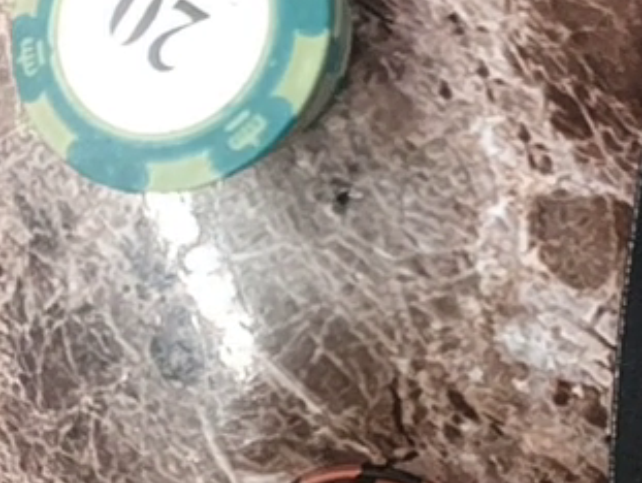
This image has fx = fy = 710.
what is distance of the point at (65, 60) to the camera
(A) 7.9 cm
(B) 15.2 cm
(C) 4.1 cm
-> (A)
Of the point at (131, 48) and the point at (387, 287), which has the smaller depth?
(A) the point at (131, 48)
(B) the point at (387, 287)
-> (A)
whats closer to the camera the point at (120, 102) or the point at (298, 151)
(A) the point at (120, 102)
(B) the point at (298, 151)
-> (A)
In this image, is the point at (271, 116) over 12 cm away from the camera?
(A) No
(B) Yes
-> (A)
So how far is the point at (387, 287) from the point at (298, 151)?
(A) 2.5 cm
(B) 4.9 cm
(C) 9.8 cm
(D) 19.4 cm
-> (A)
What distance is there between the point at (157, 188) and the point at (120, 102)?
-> 1.1 cm
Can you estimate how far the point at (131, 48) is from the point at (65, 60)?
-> 0.9 cm
